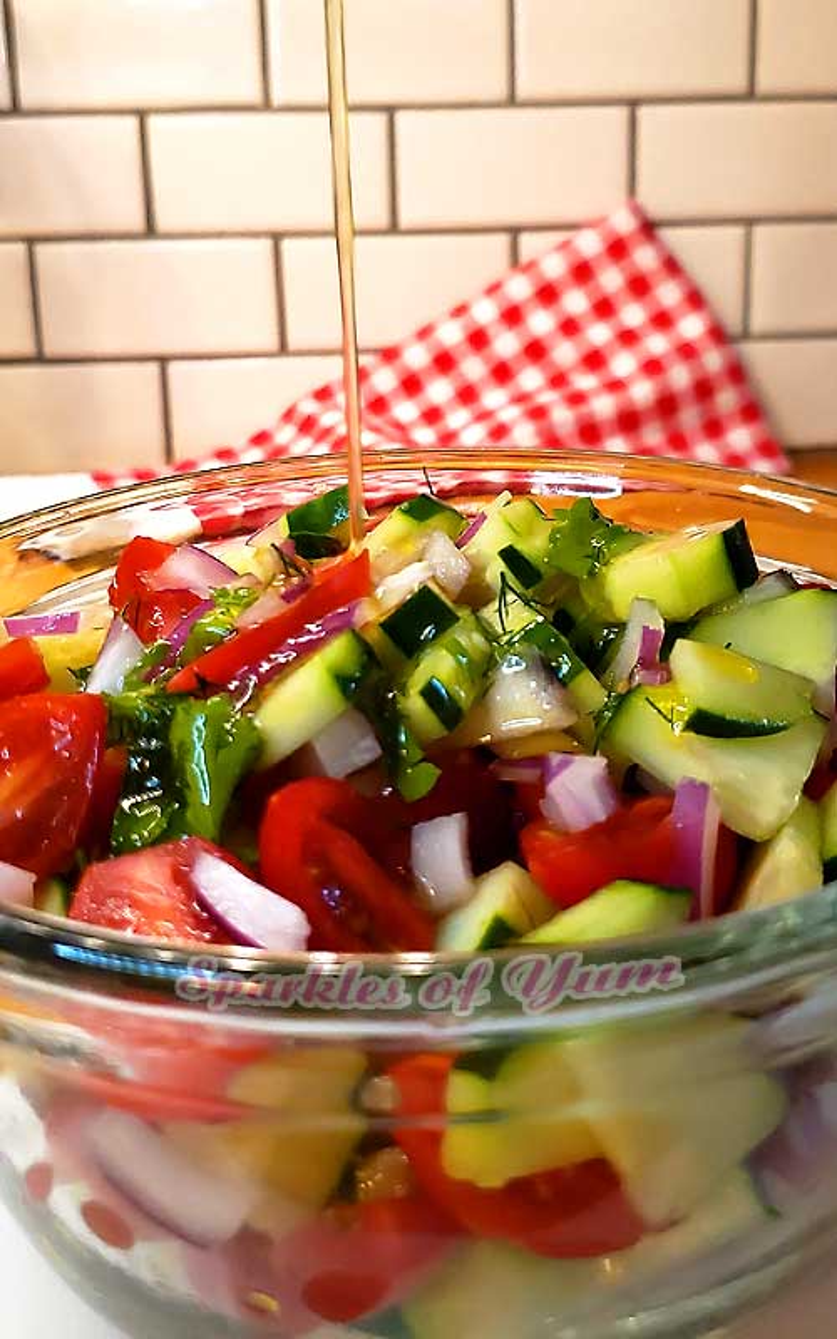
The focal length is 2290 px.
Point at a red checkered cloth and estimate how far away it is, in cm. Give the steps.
Pixel: (551, 369)
Edge pixels: (99, 474), (727, 343)
Span in pixels = sqrt((727 - 99)**2 + (474 - 343)**2) = 642 px
True span ~ 37.1 cm
Distance = focal length * true span / span in pixels = 2290 * 37.1 / 642 = 132.3 cm
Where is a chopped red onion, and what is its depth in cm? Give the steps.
Pixel: (168, 1180)
Edge pixels: (87, 1127), (240, 1227)
Span in pixels = sqrt((240 - 87)**2 + (1227 - 1127)**2) = 183 px
True span ~ 4.1 cm
Distance = focal length * true span / span in pixels = 2290 * 4.1 / 183 = 51.3 cm
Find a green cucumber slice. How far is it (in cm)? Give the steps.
Pixel: (735, 692)
Edge pixels: (672, 670), (809, 715)
Span in pixels = sqrt((809 - 672)**2 + (715 - 670)**2) = 144 px
True span ~ 3.8 cm
Distance = focal length * true span / span in pixels = 2290 * 3.8 / 144 = 60.4 cm
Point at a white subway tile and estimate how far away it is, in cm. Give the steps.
Pixel: (158, 298)
Edge pixels: (41, 298), (275, 297)
Span in pixels = sqrt((275 - 41)**2 + (298 - 297)**2) = 234 px
True span ~ 13.5 cm
Distance = focal length * true span / span in pixels = 2290 * 13.5 / 234 = 132.1 cm
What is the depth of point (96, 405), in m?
1.350
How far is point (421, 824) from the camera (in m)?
0.590
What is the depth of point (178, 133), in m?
1.272
